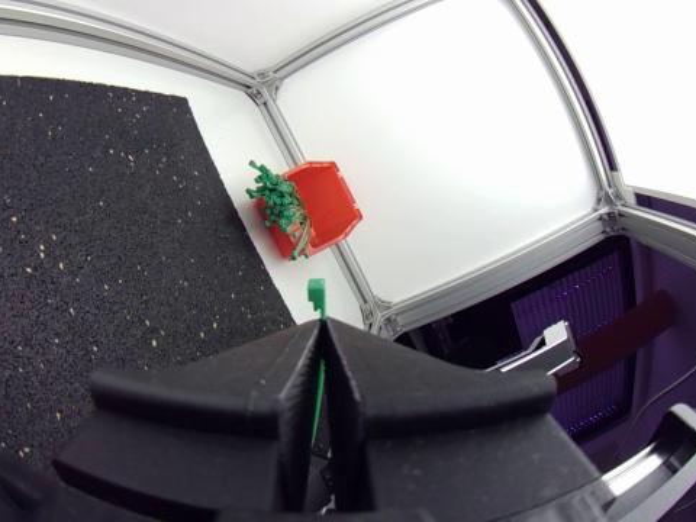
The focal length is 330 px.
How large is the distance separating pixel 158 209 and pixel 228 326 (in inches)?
6.25

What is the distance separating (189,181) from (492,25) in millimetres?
813

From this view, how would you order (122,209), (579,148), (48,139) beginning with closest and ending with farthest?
(48,139) < (122,209) < (579,148)

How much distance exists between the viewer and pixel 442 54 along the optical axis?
682mm

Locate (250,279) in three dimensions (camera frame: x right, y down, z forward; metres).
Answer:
(-0.137, 0.027, 0.446)

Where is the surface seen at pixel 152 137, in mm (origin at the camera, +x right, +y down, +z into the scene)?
(-248, -156, 345)

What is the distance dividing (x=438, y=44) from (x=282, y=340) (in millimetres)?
855

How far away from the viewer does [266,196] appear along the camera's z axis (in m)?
0.443

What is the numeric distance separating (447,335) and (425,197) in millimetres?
1454

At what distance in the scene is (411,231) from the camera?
835 millimetres

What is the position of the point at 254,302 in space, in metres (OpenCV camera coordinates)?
(-0.126, 0.057, 0.433)

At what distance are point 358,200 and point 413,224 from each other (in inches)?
6.05

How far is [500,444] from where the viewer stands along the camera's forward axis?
3.7cm

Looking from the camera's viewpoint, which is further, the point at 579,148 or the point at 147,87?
the point at 579,148

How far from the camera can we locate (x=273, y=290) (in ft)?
1.612

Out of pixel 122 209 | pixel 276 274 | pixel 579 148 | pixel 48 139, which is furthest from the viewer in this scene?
pixel 579 148

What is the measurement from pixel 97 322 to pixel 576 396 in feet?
12.407

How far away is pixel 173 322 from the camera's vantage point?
289 millimetres

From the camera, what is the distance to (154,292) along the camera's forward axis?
280mm

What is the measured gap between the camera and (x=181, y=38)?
0.435 m

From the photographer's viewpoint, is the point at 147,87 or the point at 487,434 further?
the point at 147,87

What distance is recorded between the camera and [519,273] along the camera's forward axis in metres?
0.780

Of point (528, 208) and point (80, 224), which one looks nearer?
point (80, 224)
